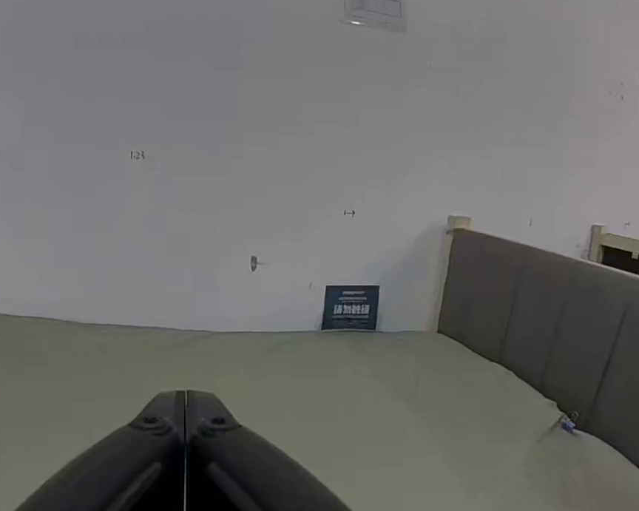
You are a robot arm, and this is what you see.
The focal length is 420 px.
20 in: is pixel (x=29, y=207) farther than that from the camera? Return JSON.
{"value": true}
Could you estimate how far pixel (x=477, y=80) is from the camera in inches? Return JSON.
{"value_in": 50.5}
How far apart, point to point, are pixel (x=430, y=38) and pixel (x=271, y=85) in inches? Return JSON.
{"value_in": 21.8}
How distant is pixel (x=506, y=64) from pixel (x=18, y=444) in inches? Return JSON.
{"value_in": 65.8}
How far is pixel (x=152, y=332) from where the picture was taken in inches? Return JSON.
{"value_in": 40.0}
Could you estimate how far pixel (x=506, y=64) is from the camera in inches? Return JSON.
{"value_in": 51.6}
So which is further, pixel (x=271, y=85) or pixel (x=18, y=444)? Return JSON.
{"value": "pixel (x=271, y=85)"}
